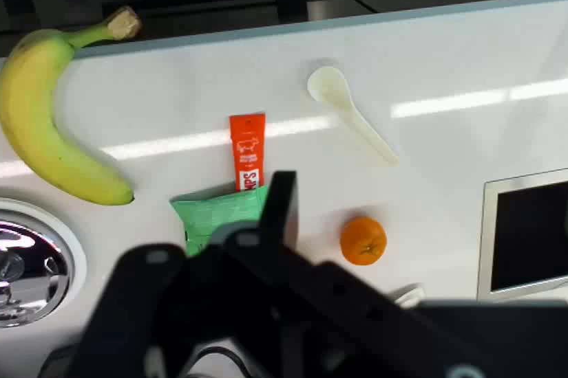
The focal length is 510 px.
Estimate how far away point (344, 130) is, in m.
0.523
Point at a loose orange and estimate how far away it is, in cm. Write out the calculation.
Location: (363, 240)
Edges: (362, 213), (362, 265)
Span in the image = 265 − 213 = 52 px
Real span ≈ 5.8 cm
Depth = focal length × real span / span in the image = 510 × 5.8 / 52 = 56.9 cm
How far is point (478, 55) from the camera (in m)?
0.520
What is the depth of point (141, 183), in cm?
50.0
